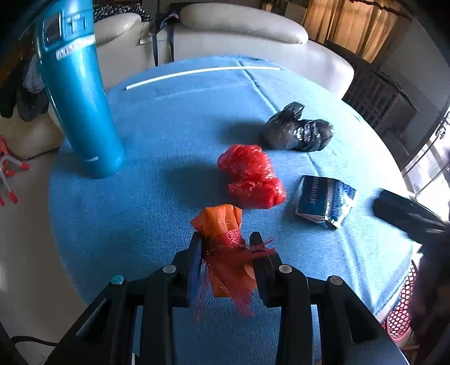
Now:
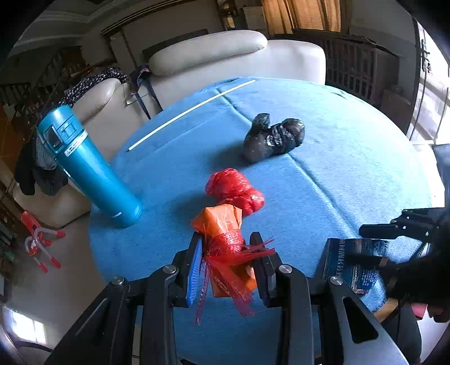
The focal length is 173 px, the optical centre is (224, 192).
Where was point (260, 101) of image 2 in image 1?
[283, 89]
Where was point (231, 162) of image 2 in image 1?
[249, 139]
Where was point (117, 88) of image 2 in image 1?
[136, 25]
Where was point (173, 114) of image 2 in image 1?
[187, 68]
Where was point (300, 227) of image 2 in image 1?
[309, 236]
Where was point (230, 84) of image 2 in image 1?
[254, 63]
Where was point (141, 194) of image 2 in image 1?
[127, 141]
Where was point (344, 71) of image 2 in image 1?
[358, 98]
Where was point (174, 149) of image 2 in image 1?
[181, 102]
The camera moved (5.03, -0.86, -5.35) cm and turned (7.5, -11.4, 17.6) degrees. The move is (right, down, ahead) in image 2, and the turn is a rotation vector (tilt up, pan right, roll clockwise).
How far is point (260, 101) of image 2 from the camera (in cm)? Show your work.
Match in image 1: (283, 89)
Lens distortion: too large to triangulate
Estimated depth ≈ 46.0 cm
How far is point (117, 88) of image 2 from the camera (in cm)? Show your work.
Match in image 1: (136, 25)
Lens distortion: too large to triangulate
Estimated depth ≈ 57.4 cm
